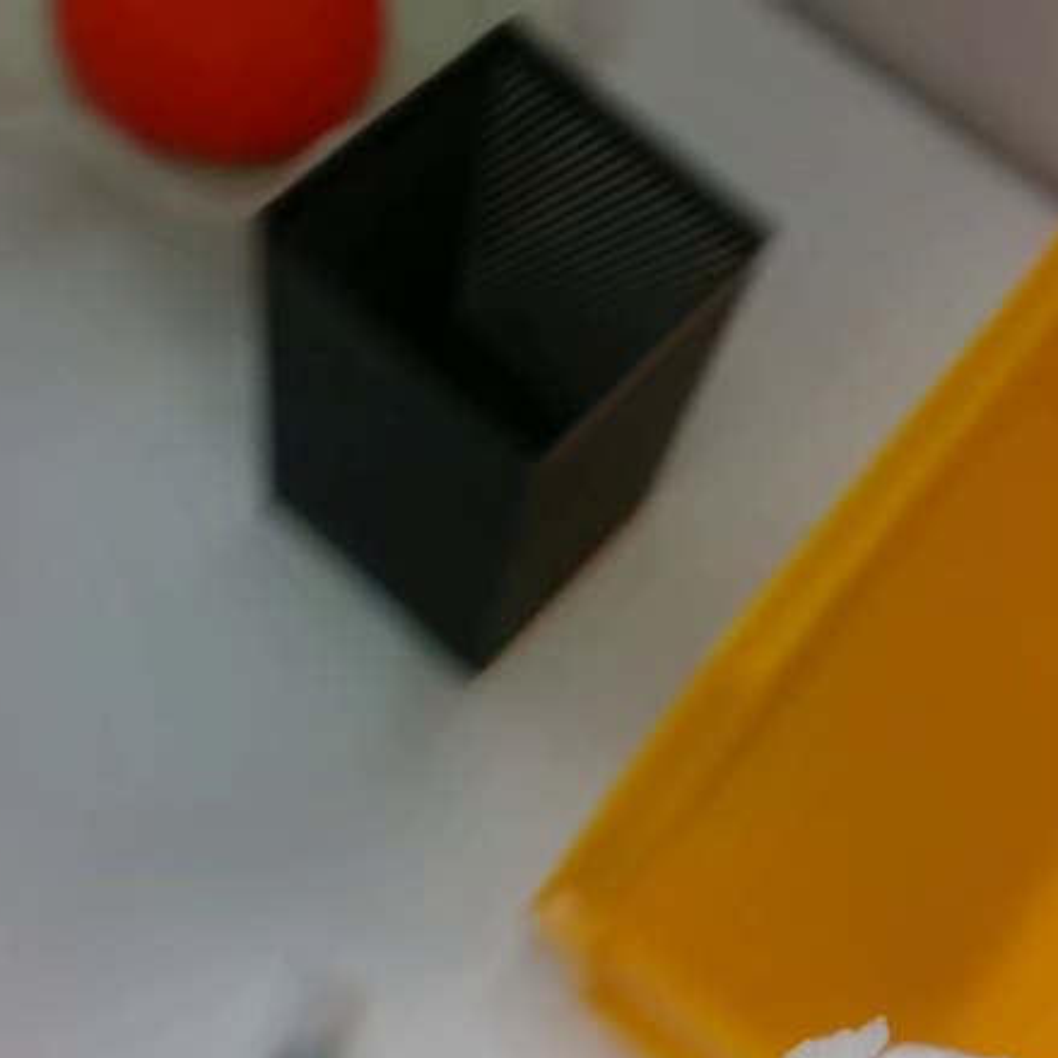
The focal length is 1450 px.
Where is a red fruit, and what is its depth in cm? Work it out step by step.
Position in the image: (232, 83)
Opposite edges: (78, 81), (372, 81)
Size in the image = 372 - 78 = 294 px
True size: about 7.4 cm
Distance = focal length * true size / size in the image = 1450 * 7.4 / 294 = 36.5 cm
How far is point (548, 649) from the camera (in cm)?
36.0
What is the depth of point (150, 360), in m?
0.378
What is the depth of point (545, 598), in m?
0.355
